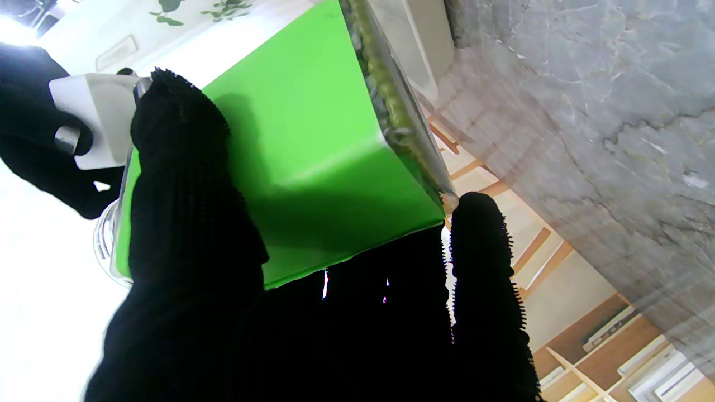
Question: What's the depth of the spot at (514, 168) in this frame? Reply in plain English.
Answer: From the lens, the spot at (514, 168) is about 38.7 cm away.

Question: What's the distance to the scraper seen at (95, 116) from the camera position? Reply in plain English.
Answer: The depth of the scraper seen at (95, 116) is 19.2 cm.

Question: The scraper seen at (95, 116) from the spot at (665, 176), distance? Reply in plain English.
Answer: A straight line from the scraper seen at (95, 116) to the spot at (665, 176) would be 35.9 cm long.

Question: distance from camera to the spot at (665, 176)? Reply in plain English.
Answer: In camera coordinates, the spot at (665, 176) has a depth of 18.5 cm.

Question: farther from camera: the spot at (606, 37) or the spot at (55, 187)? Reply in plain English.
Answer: Comparing the spot at (55, 187) and the spot at (606, 37), the more distant object is the spot at (55, 187).

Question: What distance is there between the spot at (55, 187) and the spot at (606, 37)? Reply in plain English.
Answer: Measured point to point, the spot at (55, 187) and the spot at (606, 37) are 36.5 cm apart.

